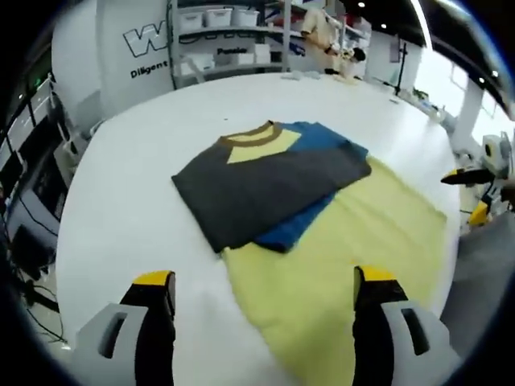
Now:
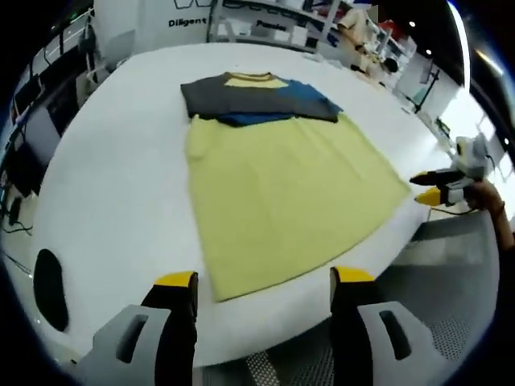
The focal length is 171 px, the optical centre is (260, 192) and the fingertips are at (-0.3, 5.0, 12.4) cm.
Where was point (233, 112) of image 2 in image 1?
[272, 224]
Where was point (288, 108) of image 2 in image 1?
[327, 181]
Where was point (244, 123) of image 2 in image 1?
[292, 240]
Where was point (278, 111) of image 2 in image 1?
[321, 195]
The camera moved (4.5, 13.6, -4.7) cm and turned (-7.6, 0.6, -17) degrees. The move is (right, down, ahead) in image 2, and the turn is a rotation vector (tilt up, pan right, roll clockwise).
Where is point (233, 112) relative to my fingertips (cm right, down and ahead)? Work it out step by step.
Same point in image 1: (272, 224)
Lens distortion: too large to triangulate
Estimated depth ≈ 24.1 cm
Right of the camera ≈ -4.2 cm
Down from the camera ≈ -12.4 cm
From the fingertips = (right, down, depth) - fingertips = (-4.2, -12.4, 24.1) - (-0.3, 5.0, 12.4) = (-3.9, -17.4, 11.7) cm
Would the fingertips close on that exact spot? no
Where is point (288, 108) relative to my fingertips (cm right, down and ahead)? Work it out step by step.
Same point in image 1: (327, 181)
Lens distortion: too large to triangulate
Estimated depth ≈ 28.3 cm
Right of the camera ≈ 5.0 cm
Down from the camera ≈ -15.5 cm
From the fingertips = (right, down, depth) - fingertips = (5.0, -15.5, 28.3) - (-0.3, 5.0, 12.4) = (5.3, -20.5, 15.9) cm
Would the fingertips close on that exact spot? no
